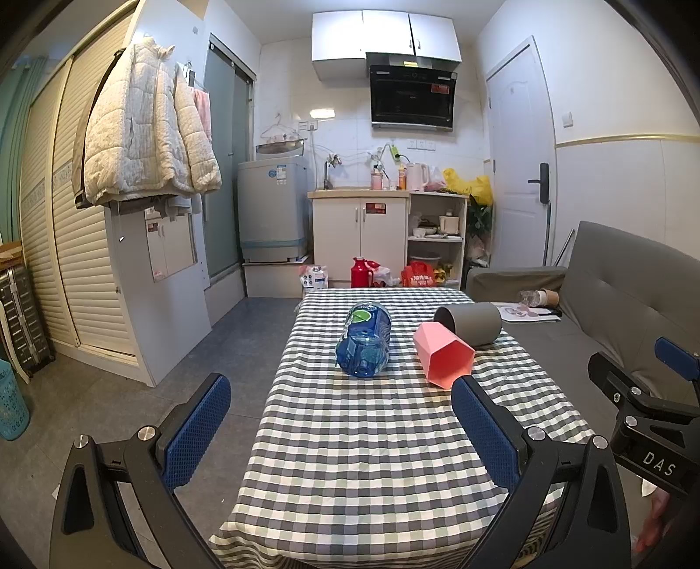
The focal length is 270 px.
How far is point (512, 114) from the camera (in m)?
1.335
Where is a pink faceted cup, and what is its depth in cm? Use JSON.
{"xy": [442, 355], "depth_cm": 30.0}
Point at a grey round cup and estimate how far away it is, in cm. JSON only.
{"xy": [470, 323], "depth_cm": 36.4}
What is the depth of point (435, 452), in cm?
22.0
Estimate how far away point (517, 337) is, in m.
0.795
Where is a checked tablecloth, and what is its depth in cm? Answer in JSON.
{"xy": [372, 459], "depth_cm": 22.1}
